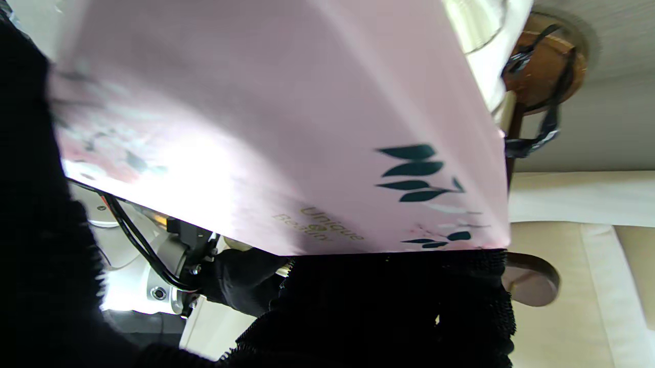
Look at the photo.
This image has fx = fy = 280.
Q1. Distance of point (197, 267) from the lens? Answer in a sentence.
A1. The camera is 24.5 centimetres from point (197, 267).

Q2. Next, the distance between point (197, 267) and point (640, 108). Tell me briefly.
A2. Looks like 40.9 centimetres.

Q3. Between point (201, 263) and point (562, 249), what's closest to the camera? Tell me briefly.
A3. Should be point (201, 263).

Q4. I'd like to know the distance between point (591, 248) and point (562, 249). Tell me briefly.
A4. Just about 2.8 centimetres.

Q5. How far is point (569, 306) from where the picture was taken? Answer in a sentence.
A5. Point (569, 306) sits about 34.0 centimetres away.

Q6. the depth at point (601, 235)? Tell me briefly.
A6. Roughly 34.0 centimetres.

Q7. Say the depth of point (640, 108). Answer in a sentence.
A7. I'd say 23.5 centimetres.

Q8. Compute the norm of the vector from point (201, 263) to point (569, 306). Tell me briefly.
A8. About 43.0 centimetres.

